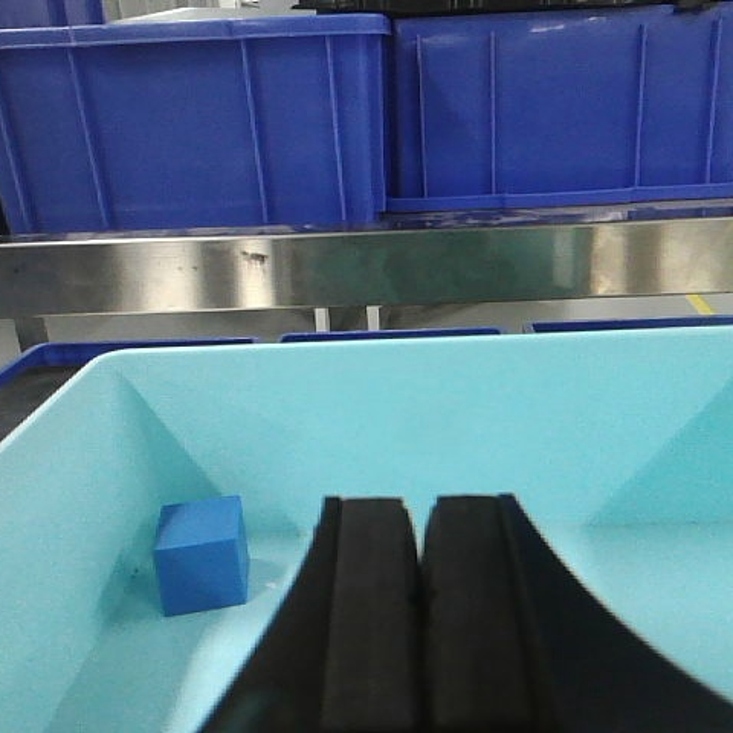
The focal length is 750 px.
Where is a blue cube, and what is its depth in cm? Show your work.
Pixel: (199, 556)
Edges: (193, 501), (207, 610)
Span in the image = √((207 - 193)² + (610 - 501)²) = 110 px
Physical span ≈ 4.7 cm
Depth = focal length · physical span / span in the image = 750 · 4.7 / 110 = 32.0 cm
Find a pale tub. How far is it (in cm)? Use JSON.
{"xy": [692, 397], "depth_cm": 35.0}
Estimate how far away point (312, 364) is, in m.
0.348
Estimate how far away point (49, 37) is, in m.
0.572
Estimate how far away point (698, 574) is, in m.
0.333
